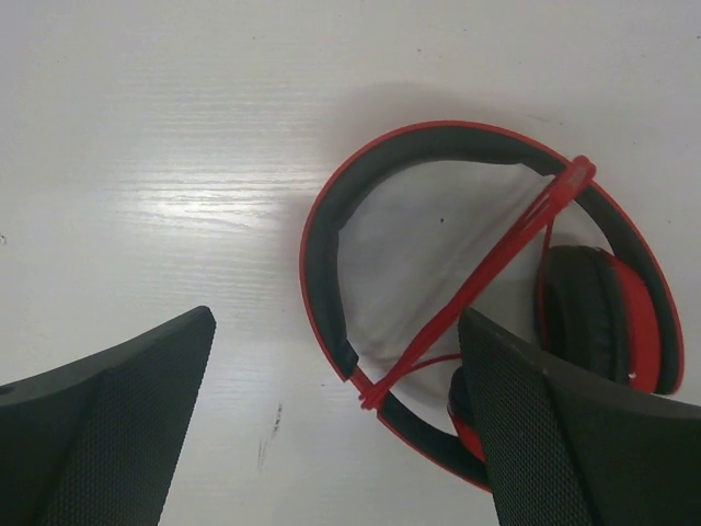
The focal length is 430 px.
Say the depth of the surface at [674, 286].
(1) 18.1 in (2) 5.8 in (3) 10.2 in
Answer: 3
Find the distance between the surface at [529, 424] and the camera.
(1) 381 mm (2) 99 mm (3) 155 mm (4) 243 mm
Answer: 2
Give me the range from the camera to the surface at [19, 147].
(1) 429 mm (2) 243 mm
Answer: 2
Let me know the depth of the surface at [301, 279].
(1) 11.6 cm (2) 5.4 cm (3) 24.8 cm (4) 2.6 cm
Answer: 3
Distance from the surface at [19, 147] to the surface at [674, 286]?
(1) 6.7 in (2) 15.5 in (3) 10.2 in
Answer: 2
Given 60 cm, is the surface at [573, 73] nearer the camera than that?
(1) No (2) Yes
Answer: 2
